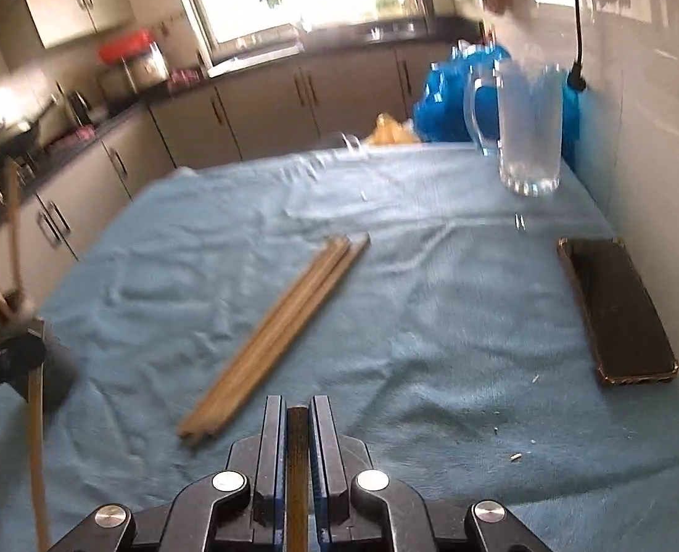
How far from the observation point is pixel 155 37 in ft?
5.462

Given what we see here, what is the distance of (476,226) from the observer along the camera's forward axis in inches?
14.65

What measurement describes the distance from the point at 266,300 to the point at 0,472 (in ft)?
1.068

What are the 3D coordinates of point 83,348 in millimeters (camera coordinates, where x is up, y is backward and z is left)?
(-73, -328, 268)

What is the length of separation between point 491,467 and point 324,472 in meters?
0.165

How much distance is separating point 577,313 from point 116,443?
388 millimetres

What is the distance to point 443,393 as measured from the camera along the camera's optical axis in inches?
9.46

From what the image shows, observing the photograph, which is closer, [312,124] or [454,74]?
[454,74]

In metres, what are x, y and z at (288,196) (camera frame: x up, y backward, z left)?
(0.105, -0.487, 0.065)

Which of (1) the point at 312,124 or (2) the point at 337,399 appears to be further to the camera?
(1) the point at 312,124

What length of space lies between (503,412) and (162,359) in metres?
0.279

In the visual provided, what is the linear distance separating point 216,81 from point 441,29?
0.935m

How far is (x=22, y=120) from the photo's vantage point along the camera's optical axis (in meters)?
0.958

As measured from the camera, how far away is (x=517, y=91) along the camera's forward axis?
13.78 inches

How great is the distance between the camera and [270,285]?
0.356 m

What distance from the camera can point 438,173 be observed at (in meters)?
0.472

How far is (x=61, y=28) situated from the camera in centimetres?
109.8

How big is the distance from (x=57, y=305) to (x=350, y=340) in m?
0.395

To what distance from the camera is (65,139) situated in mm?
1247

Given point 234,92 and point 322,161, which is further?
point 234,92

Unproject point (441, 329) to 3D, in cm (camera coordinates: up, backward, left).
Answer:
(-4.0, -28.3, -7.9)

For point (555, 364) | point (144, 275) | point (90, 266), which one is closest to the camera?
point (555, 364)

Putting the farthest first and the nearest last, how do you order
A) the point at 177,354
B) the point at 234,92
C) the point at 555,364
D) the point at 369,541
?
the point at 234,92
the point at 177,354
the point at 555,364
the point at 369,541
